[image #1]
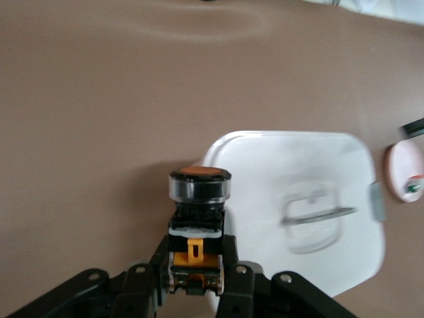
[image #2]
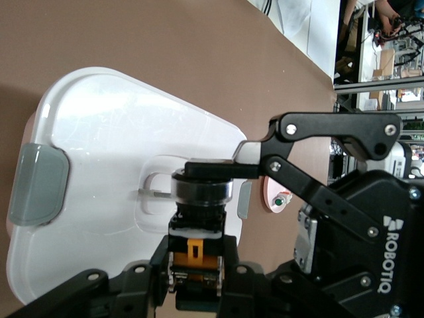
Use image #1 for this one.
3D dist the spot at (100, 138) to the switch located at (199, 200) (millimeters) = 298
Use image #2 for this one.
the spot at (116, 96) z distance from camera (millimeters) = 247
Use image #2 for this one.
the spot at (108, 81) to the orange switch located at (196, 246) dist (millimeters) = 186
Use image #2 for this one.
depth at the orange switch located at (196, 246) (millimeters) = 127
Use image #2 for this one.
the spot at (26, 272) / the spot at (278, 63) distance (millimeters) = 826
